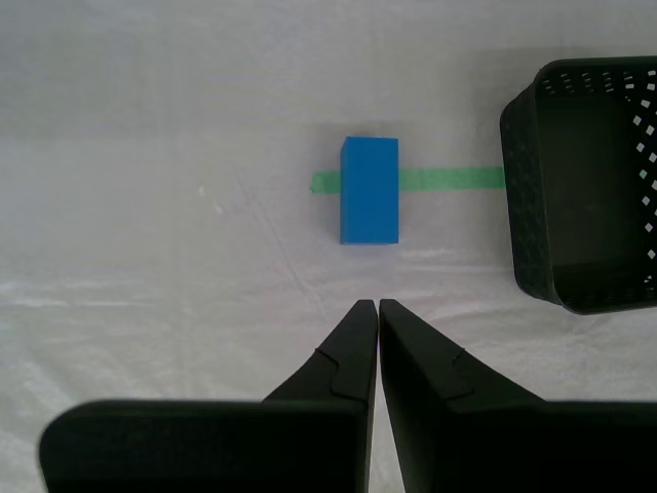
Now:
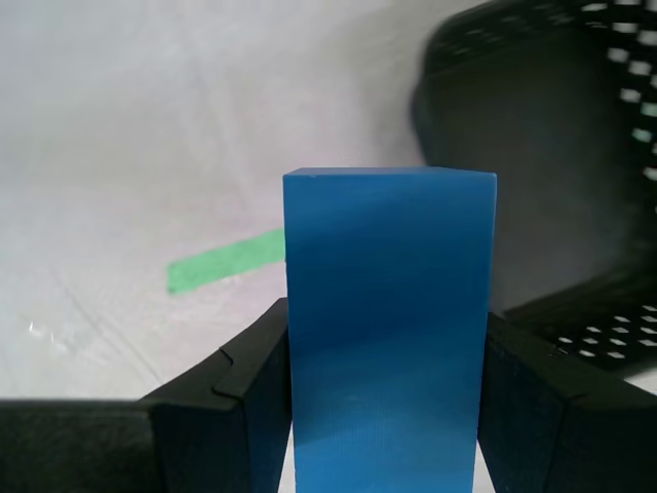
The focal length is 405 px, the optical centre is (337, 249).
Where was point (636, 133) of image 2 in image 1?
[641, 172]
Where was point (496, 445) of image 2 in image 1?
on the gripper
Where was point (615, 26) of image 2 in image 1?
[642, 102]
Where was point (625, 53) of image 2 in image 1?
[640, 120]
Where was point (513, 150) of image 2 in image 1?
[562, 162]
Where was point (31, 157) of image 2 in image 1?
[242, 71]
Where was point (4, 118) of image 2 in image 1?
[233, 41]
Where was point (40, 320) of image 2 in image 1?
[209, 185]
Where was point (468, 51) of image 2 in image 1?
[550, 89]
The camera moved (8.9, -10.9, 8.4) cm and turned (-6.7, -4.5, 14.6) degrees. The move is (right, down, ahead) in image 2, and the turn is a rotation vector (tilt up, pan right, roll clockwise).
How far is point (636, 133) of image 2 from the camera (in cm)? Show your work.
Match in image 1: (641, 172)
Lens distortion: small
Corrected for the turn = (641, 172) rotated by (6.7, 4.5, -14.6) degrees = (669, 27)
Parallax in y = 27 - 133 = -106 px
Pixels from centre = 27 - 249 = -222 px
Depth = (focal length * move down - pixels from centre * move ahead) / parallax = (405 * (-10.9) - (-222) * 8.4) / (-106) = (-4414.5 - (-1864.8)) / (-106) = -2549.7 / (-106) = 24.1 cm
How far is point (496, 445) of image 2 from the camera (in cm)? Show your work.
Match in image 1: it moves with the camera, so can't triangulate
Estimated depth ~ 7.9 cm
